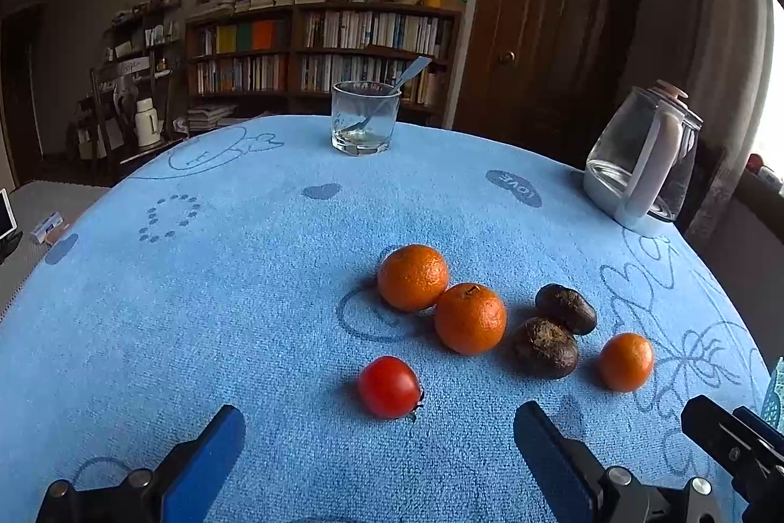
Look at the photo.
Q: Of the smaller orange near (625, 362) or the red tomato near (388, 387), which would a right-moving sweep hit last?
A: the smaller orange
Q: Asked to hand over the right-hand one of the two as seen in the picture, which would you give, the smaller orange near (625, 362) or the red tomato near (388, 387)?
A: the smaller orange
